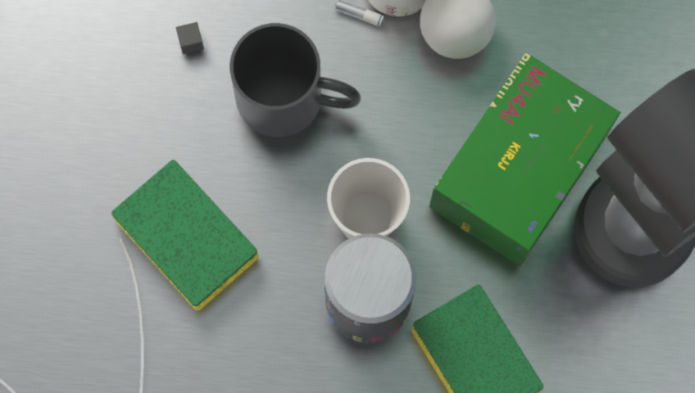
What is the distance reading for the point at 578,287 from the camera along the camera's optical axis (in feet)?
4.82

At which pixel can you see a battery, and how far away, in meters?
(359, 12), 1.517 meters

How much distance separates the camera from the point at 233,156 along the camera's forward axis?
4.906 ft

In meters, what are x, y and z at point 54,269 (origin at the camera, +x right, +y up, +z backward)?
(-0.255, -0.064, -1.470)

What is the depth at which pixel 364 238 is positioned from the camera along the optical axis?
136.6 cm

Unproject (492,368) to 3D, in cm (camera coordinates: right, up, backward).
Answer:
(12.2, -14.4, -141.8)

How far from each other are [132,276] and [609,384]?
42.2 cm

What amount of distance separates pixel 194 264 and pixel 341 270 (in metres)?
0.15

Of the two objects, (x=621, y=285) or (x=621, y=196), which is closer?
(x=621, y=196)

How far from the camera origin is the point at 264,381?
1449 mm

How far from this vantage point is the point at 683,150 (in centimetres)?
115.3

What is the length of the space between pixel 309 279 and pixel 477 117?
8.25 inches

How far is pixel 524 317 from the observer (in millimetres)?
1464

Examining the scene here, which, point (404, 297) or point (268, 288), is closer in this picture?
point (404, 297)

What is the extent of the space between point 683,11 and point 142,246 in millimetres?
531

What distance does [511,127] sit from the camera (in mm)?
1432

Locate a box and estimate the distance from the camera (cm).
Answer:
(523, 159), 142.5 cm

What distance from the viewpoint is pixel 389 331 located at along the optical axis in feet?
4.66
